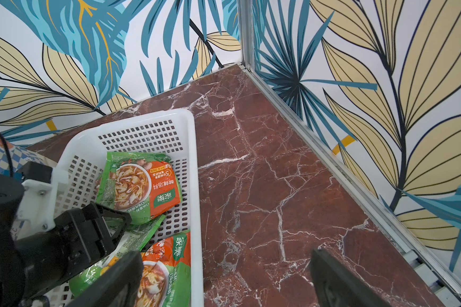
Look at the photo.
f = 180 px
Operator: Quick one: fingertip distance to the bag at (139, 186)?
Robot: 33.4 cm
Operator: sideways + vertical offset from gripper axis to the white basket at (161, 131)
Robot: Left 14.3 cm, then down 4.2 cm
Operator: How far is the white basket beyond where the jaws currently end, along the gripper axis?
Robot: 31.0 cm
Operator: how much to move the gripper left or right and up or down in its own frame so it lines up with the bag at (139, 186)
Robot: Left 18.1 cm, then down 13.3 cm
